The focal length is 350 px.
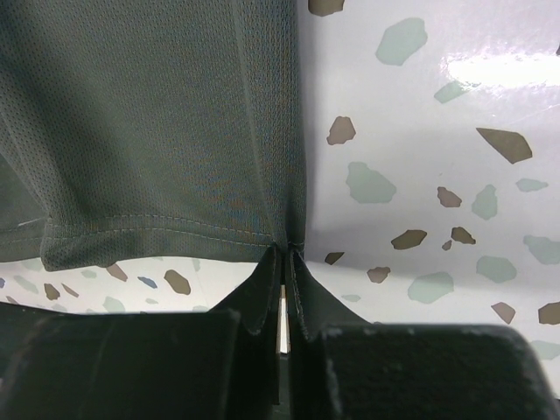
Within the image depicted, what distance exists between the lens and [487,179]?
11.2cm

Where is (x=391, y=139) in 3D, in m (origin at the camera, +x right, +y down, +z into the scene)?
(0.034, -0.025, 0.112)

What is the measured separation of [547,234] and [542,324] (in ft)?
0.157

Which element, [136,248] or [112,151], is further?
[136,248]

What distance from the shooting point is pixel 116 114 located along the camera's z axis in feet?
0.437

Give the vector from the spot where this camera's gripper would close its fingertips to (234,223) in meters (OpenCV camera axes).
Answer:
(-0.021, -0.014, 0.001)

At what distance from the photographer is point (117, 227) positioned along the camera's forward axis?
0.162m

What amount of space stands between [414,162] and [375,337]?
0.308 feet

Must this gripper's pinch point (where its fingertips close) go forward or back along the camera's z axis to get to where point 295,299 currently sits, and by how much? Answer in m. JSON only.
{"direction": "back", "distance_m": 0.060}

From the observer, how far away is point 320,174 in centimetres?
12.7

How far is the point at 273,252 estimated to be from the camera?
0.445 ft

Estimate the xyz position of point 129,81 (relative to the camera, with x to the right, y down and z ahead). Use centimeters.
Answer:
(-5.7, -4.8, 12.4)

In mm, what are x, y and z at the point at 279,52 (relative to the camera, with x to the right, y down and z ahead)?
(-2, -48, 102)

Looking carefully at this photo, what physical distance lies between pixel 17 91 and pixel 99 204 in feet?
0.172

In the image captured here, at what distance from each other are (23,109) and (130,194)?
50 mm

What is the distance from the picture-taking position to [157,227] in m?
0.162

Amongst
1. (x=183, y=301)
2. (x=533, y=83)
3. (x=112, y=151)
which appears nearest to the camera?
(x=533, y=83)

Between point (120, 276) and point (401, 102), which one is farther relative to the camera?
point (120, 276)

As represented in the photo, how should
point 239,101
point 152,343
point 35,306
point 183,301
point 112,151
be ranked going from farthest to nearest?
point 35,306, point 183,301, point 112,151, point 239,101, point 152,343

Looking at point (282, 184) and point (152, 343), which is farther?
point (282, 184)

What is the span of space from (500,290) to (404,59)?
99mm

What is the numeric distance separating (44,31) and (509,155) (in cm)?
16.1

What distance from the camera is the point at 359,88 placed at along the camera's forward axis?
10.6cm

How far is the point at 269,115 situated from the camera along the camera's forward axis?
0.114 meters

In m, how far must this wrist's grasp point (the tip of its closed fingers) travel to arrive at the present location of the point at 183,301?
0.082

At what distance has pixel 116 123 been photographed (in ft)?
0.445

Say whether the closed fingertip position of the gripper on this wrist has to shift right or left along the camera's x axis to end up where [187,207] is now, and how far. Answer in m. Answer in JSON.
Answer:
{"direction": "left", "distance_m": 0.042}
